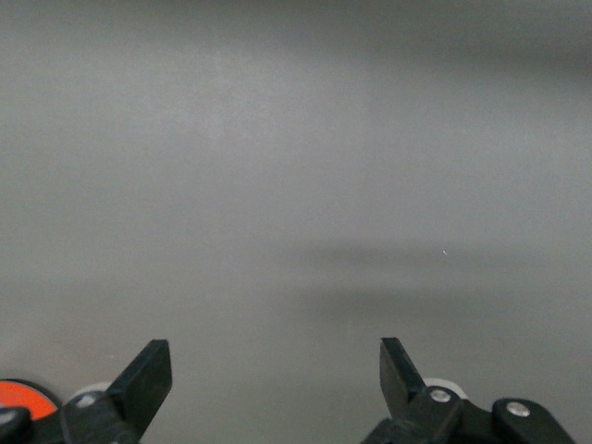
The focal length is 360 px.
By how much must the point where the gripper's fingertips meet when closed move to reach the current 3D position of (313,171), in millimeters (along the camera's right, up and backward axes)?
(31, 142, -360)

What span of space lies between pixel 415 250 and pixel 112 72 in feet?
1.67

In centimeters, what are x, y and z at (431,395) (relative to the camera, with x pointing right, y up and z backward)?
(3.9, -5.0, -10.6)

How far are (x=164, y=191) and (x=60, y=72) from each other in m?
0.21

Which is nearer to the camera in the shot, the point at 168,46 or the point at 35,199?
the point at 168,46

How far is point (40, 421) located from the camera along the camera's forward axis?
0.11 metres

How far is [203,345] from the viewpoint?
569 millimetres

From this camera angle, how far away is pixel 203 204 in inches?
20.89

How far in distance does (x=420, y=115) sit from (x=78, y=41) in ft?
1.60

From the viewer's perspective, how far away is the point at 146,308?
1.829ft

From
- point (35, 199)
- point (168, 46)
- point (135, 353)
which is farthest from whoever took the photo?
point (135, 353)

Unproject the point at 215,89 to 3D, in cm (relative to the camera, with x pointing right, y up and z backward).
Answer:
(-11.8, 19.2, -50.3)

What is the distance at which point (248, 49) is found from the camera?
49.4cm

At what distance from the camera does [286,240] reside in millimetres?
541

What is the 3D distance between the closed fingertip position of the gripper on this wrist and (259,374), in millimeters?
453

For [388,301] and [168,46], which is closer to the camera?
[168,46]

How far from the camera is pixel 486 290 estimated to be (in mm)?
557

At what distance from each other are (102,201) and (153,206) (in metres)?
0.08

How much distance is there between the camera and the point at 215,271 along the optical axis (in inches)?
21.58

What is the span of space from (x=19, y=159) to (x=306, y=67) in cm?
43.6

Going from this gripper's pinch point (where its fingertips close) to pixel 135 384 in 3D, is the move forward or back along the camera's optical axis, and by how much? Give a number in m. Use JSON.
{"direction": "back", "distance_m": 0.046}

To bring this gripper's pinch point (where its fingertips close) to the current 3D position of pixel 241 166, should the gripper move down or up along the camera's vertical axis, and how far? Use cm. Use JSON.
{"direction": "up", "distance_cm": 14.9}

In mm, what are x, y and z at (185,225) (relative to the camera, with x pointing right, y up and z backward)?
(-170, 1, -536)

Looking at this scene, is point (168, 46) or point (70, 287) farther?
point (70, 287)

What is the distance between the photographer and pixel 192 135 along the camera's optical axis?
513 mm

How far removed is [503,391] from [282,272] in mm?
417

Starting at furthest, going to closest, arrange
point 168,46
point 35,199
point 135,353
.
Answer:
point 135,353, point 35,199, point 168,46
